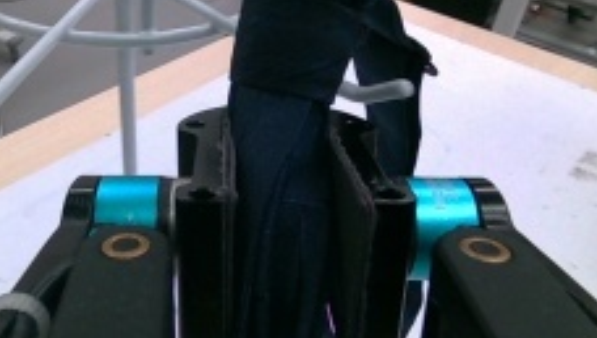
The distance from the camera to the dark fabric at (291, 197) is 95 mm.
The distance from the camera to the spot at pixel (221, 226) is 80 mm.
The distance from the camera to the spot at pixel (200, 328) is 83 mm.
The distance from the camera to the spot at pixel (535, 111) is 554 mm.
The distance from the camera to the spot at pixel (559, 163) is 492 mm.
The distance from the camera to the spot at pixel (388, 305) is 85 mm.
